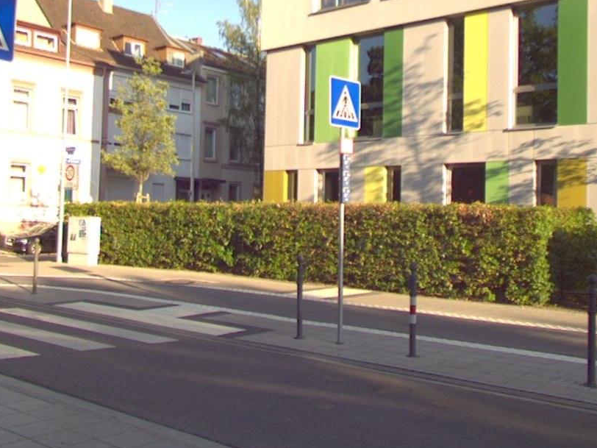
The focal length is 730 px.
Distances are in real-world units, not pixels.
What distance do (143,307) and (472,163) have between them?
392 inches

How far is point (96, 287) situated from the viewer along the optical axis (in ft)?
50.9

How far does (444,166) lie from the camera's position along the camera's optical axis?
63.1 feet

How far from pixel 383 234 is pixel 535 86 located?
18.9ft

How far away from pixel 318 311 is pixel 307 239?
424 cm

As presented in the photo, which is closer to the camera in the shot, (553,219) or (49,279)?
(553,219)

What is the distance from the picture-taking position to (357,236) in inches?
621

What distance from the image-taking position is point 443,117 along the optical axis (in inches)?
756

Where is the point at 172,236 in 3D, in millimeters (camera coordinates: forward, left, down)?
(19470, 3394, 325)

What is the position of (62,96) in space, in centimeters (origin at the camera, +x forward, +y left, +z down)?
(3682, 1219, -638)

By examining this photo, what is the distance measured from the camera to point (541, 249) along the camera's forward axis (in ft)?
44.0

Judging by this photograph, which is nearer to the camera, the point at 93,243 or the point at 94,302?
the point at 94,302

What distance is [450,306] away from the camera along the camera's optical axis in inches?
528

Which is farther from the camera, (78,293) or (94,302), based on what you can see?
(78,293)

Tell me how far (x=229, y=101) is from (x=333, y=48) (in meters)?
30.5

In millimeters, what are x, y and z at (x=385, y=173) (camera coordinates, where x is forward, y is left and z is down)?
(20408, -2371, -1340)

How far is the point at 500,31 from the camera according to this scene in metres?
18.2

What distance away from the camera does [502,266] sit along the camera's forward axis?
13897 mm

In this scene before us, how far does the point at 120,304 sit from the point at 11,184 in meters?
25.5

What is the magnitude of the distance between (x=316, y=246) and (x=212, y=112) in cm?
3414

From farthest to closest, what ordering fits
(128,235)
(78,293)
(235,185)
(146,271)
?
(235,185)
(128,235)
(146,271)
(78,293)

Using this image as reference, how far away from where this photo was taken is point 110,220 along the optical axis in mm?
21295

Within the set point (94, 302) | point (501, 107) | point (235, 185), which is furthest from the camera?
point (235, 185)
